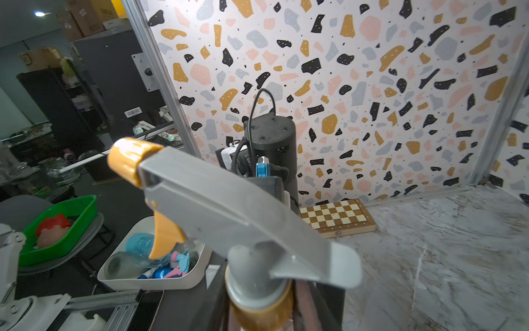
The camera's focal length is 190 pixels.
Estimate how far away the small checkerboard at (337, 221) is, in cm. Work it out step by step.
True size ≈ 11.9 cm
Edge pixels: (335, 202), (340, 235)
Size in pixels = √((340 - 335)² + (235 - 202)²) = 33 px
Depth = focal length · true size / size in pixels = 190 · 11.9 / 33 = 68.5 cm
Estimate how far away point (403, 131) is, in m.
0.641
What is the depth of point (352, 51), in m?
0.539
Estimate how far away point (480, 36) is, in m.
0.511
